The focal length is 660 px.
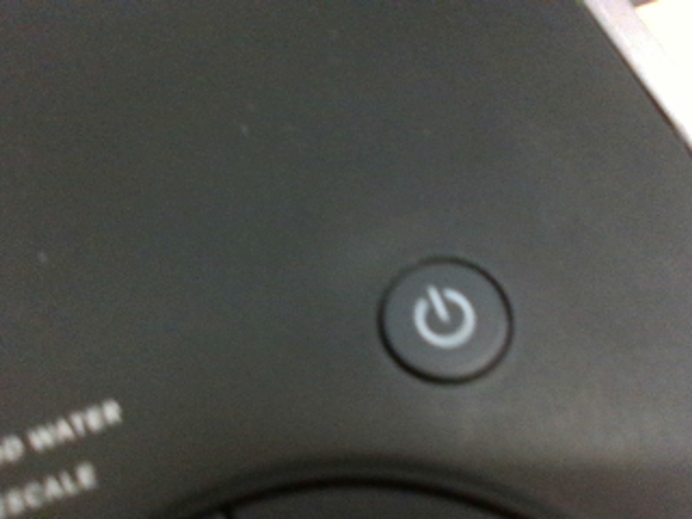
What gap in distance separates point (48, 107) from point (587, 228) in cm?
6.2

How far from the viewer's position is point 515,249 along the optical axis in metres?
0.065

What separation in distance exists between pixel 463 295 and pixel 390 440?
15mm

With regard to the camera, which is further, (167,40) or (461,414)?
(167,40)

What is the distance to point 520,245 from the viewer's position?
6.6cm

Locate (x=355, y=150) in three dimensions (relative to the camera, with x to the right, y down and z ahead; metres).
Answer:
(0.000, -0.012, 0.072)

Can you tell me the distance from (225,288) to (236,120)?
2.1cm

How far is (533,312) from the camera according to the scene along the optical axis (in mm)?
62

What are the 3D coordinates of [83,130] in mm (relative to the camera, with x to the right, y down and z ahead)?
(-32, -15, 77)

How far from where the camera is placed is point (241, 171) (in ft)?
0.238

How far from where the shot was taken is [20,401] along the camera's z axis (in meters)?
0.063

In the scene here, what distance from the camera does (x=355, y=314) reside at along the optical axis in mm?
64

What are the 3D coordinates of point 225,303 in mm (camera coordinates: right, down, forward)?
(-13, 4, 66)

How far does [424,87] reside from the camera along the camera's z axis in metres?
0.075

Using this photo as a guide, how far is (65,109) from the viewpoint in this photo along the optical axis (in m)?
0.079

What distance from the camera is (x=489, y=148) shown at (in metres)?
0.071

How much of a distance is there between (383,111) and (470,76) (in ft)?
0.035

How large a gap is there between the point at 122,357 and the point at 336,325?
21mm
